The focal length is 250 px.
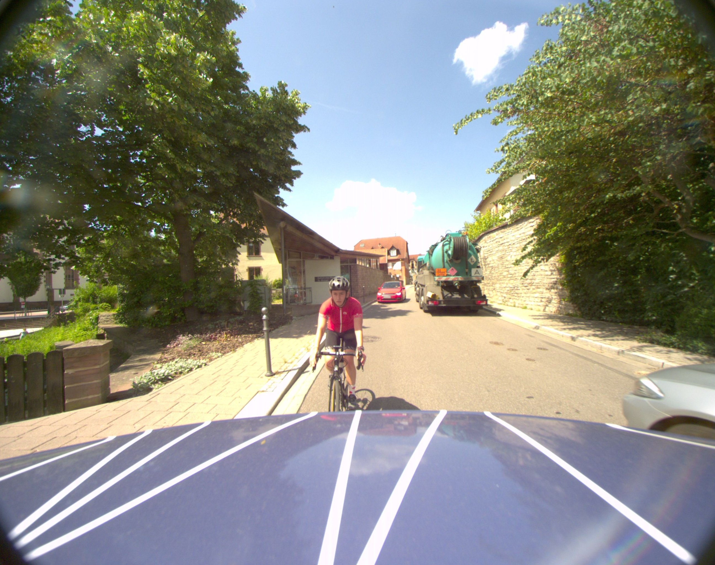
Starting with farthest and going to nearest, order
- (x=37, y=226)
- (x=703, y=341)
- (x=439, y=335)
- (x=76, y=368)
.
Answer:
(x=37, y=226)
(x=439, y=335)
(x=703, y=341)
(x=76, y=368)

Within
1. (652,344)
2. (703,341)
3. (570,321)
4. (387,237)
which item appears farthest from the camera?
(387,237)

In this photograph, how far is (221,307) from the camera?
10.1 m

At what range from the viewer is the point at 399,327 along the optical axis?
8.70 meters

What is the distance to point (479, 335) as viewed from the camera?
723cm

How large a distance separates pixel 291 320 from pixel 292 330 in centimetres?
208

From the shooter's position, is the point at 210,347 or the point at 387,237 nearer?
the point at 210,347

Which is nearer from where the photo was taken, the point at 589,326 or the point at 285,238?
the point at 589,326

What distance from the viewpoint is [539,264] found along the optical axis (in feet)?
27.1

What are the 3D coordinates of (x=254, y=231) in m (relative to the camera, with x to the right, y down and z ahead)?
(-6.31, -3.24, 15.12)

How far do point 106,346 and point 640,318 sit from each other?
18.3 meters

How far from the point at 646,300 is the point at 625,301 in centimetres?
119

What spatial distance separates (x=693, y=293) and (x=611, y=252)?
94.9 inches

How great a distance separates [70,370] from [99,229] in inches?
453

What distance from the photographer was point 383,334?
25.2ft

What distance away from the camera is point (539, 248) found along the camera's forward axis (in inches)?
302

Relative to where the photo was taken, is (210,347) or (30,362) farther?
(30,362)

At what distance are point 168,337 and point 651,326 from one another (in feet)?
42.3

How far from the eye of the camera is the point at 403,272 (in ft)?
178

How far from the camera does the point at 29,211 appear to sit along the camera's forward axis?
310 inches

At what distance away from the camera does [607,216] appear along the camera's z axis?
649 cm

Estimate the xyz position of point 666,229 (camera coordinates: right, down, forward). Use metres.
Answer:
(6.12, -1.10, 4.99)

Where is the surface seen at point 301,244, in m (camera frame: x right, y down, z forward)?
(-3.16, -2.25, 13.88)
